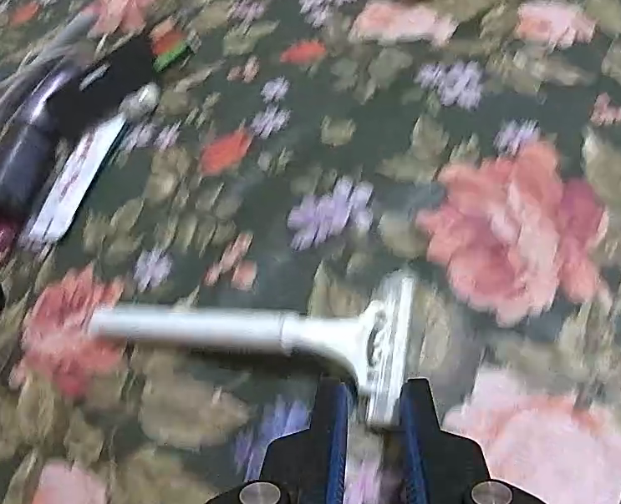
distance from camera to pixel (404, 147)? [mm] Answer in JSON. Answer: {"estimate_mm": 175}
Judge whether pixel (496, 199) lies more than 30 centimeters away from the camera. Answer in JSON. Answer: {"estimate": false}
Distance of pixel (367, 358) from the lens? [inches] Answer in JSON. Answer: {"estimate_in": 5.3}
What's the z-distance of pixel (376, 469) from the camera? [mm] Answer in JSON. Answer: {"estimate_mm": 123}
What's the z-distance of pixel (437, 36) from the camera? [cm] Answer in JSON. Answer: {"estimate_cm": 20.8}
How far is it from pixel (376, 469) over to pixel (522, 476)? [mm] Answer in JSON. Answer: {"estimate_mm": 38}
